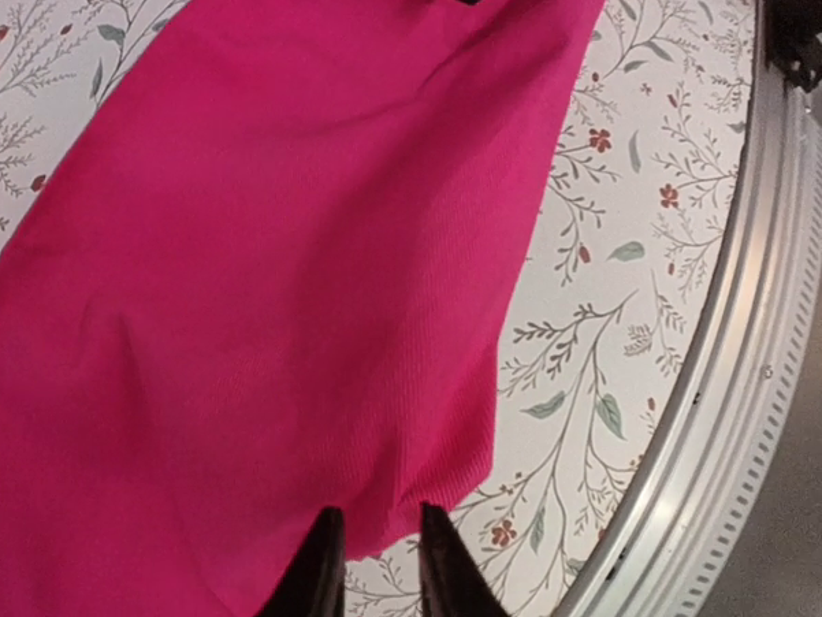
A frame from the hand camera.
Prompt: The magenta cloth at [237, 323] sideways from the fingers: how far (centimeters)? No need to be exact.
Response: Left by 7 cm

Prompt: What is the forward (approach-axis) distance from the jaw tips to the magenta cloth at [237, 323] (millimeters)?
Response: 121 mm

